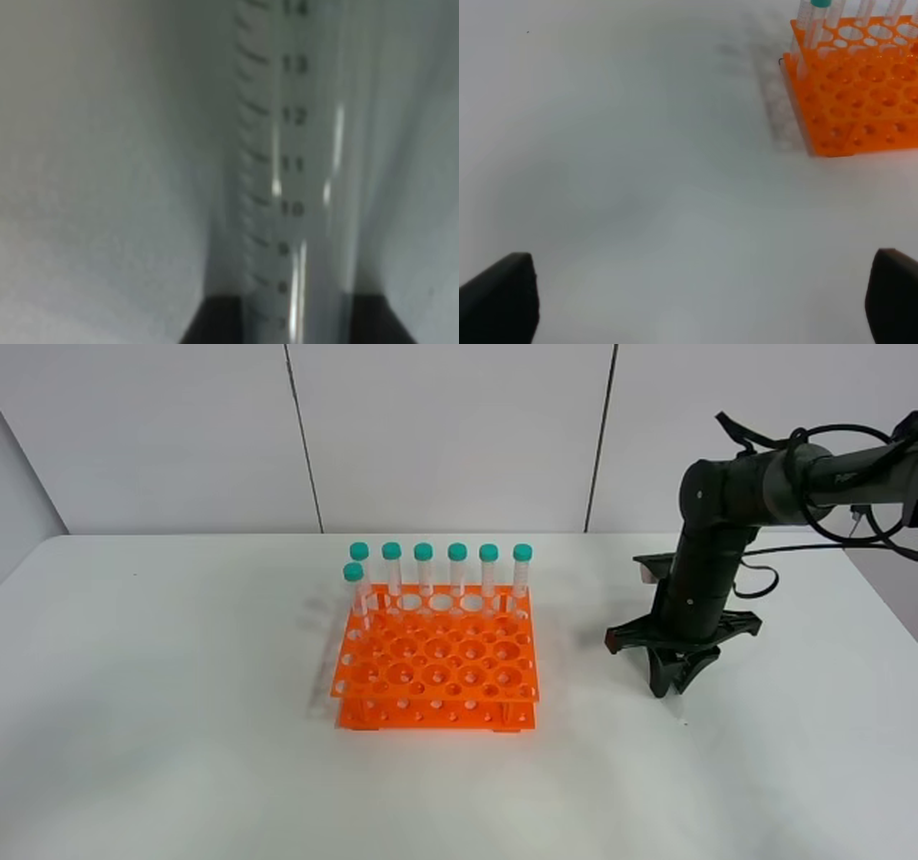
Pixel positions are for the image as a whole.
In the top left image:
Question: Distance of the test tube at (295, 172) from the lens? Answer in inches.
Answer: Approximately 3.9 in.

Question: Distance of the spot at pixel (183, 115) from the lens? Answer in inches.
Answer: Approximately 4.0 in.

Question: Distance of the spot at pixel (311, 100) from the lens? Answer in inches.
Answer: Approximately 3.7 in.

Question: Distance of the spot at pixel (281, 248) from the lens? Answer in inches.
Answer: Approximately 4.1 in.

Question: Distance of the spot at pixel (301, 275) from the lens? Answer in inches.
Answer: Approximately 4.1 in.

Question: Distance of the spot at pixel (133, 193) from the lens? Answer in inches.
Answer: Approximately 4.2 in.

